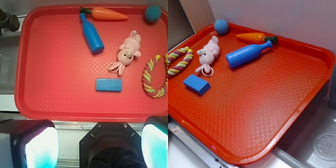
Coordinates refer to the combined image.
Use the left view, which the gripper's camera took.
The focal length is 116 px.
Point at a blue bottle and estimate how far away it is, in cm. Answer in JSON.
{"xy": [92, 34], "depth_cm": 27.8}
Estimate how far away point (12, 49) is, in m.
0.318
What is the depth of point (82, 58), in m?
0.300
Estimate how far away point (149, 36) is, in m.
0.299
